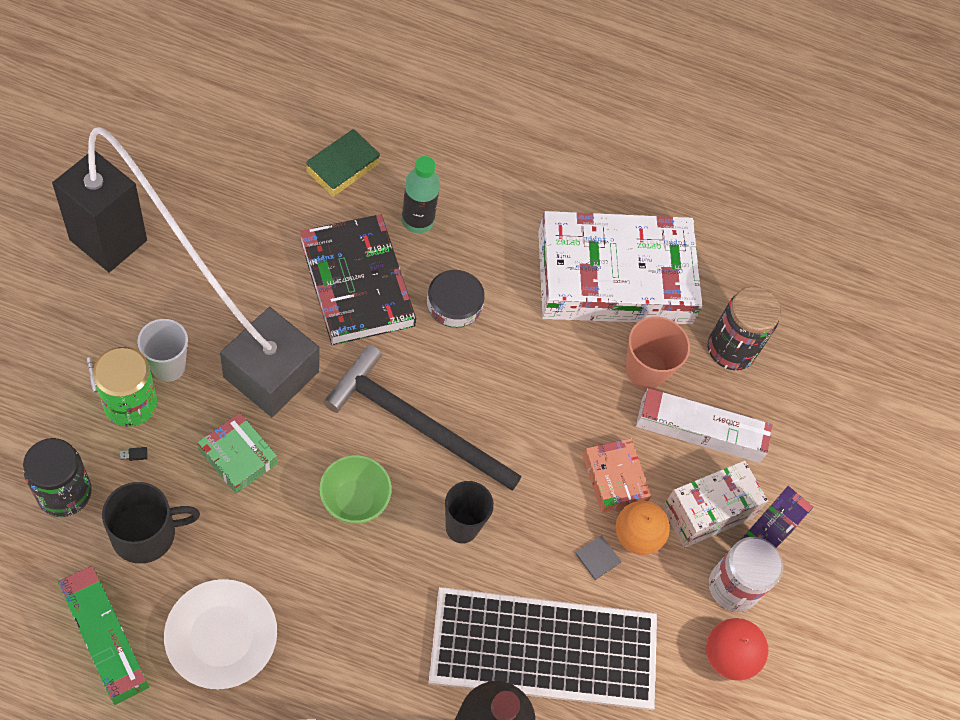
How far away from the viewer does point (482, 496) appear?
1802 millimetres

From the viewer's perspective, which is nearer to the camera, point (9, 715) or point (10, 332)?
point (9, 715)

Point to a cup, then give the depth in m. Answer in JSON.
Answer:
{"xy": [164, 348], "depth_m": 1.912}

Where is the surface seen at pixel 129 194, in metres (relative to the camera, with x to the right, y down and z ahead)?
(-0.493, -0.233, 1.873)

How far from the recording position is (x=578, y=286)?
198.5cm

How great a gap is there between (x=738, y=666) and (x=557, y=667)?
0.779 ft

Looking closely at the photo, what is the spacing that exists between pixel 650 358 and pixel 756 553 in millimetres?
368

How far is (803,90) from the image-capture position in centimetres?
228.2

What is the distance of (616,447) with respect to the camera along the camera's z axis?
191.0 cm

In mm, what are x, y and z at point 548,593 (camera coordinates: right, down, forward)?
(94, 321, 1830)

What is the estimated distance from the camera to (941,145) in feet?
7.425

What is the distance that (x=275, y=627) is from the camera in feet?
5.742

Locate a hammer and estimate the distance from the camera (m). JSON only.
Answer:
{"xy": [413, 417], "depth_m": 1.899}

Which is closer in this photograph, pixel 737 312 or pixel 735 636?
pixel 735 636

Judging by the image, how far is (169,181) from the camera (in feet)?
6.746

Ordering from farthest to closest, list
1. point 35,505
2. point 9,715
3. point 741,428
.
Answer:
point 741,428, point 35,505, point 9,715

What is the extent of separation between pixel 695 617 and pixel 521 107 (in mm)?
882

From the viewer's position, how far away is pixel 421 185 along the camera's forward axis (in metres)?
1.962

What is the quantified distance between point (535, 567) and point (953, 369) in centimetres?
74.6
